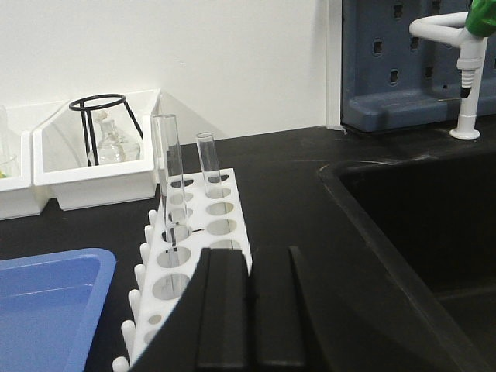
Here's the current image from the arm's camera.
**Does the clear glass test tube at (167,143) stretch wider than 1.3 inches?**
no

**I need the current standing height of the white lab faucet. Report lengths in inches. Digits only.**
7.5

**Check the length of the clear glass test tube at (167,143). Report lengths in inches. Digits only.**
3.6

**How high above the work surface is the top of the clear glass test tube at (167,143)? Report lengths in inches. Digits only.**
7.0

